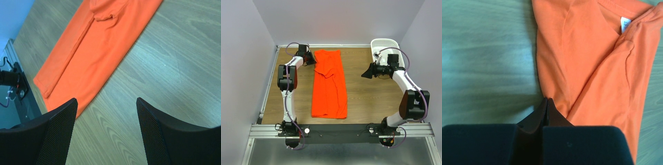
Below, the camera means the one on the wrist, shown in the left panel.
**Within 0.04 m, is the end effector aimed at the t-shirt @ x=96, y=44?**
Nope.

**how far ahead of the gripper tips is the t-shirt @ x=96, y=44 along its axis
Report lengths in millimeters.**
230

